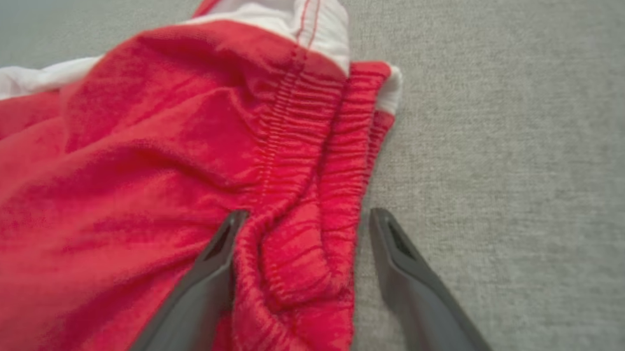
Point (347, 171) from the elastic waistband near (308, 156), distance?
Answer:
About 1.3 cm.
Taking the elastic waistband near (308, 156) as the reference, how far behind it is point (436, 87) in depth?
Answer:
2.9 cm, approximately.
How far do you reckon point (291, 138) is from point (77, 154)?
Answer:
I get 7.0 cm.
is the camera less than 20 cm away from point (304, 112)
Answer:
yes
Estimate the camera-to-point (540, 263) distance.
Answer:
I'd estimate 8.4 cm.
